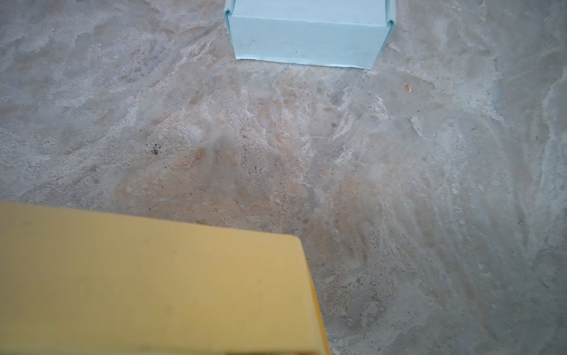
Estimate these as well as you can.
What's the z-distance of the point at (295, 207) from the camera?
around 17.9 cm

What distance is there between the point at (410, 17) and the point at (466, 72)?
around 8.6 cm

camera to the point at (104, 166) distance pls
around 19.5 cm

